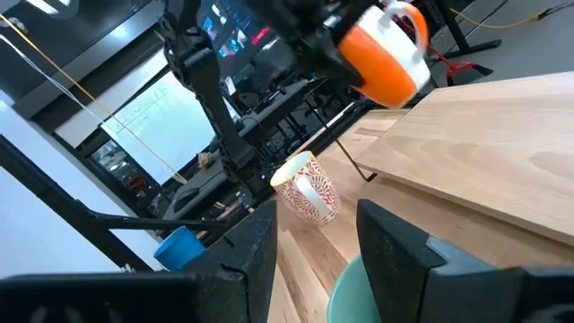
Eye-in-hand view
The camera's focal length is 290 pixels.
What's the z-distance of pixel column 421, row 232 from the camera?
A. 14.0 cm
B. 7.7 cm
B.

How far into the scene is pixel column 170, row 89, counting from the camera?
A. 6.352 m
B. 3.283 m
B.

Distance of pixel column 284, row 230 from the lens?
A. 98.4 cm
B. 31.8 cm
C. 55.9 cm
C.

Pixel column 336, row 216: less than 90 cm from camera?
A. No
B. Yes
B.

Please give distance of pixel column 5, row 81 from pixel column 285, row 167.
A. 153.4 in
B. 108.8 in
A.

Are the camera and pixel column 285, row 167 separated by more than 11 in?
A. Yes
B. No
A.

